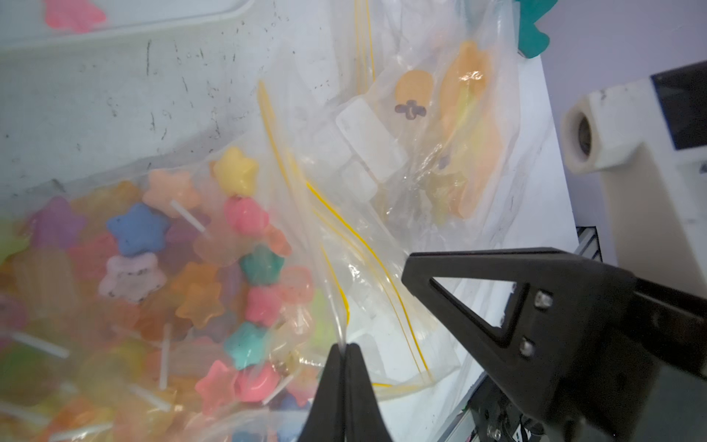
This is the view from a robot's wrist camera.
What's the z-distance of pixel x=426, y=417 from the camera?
The depth of pixel x=426, y=417 is 22.1 cm.
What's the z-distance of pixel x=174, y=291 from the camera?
The depth of pixel x=174, y=291 is 12.8 cm.
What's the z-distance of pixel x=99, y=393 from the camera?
The depth of pixel x=99, y=393 is 11.3 cm.
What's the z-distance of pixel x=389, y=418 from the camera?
The depth of pixel x=389, y=418 is 20.0 cm.
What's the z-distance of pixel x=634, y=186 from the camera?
The depth of pixel x=634, y=186 is 10.4 cm.
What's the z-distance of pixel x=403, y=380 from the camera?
The depth of pixel x=403, y=380 is 21.0 cm.
